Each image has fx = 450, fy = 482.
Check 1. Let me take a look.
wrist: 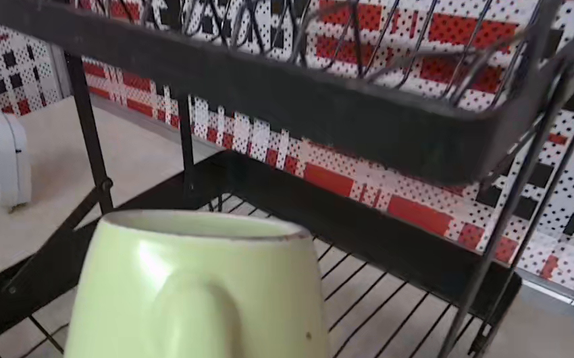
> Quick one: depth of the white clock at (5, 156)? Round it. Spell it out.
Eighteen inches.
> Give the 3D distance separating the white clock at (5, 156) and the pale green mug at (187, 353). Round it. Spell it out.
Nineteen inches.
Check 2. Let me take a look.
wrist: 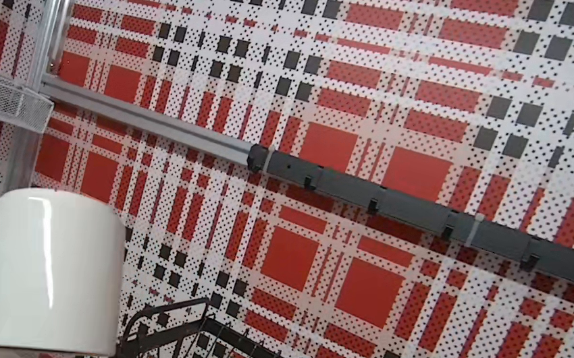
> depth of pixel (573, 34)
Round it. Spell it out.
Twenty-three inches.
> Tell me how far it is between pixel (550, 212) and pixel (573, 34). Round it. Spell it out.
Seven inches.
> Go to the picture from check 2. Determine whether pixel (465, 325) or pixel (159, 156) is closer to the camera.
Pixel (465, 325).
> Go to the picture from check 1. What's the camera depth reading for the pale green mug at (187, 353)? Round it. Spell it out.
Three inches.
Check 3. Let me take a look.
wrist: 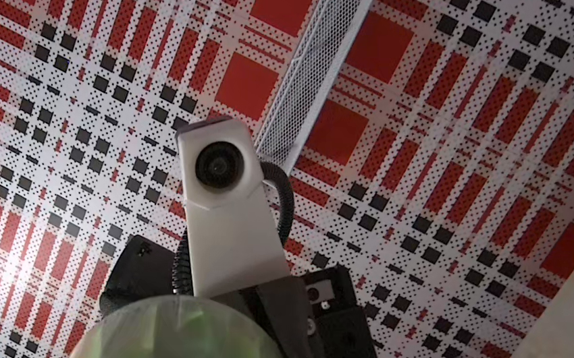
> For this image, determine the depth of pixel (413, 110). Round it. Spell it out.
Twenty-eight inches.
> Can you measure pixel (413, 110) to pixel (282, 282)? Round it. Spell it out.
Twenty-one inches.
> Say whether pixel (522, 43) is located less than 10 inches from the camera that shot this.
No.
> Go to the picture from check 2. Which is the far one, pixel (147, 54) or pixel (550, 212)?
Pixel (147, 54).
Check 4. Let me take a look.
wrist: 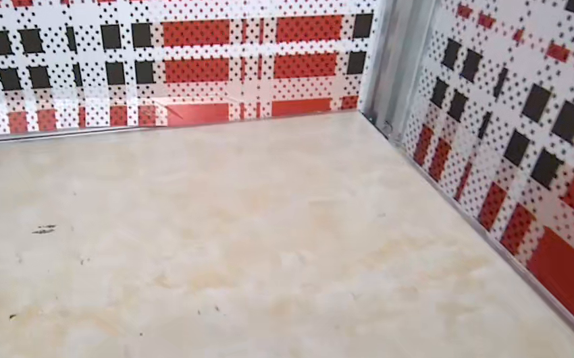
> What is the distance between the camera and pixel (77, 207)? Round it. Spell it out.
Thirteen inches.
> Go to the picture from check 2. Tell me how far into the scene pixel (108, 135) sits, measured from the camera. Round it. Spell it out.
Thirty inches.
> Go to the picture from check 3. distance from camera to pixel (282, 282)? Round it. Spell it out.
Eight inches.
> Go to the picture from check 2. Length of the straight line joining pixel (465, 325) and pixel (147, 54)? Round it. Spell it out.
Twenty-three inches.
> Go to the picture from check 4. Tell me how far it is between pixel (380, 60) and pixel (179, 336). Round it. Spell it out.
Fifteen inches.
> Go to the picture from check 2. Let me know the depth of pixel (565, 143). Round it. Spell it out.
Twenty-three inches.
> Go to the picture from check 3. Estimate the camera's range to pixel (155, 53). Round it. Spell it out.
Twenty-seven inches.
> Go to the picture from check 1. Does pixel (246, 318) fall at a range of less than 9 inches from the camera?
Yes.
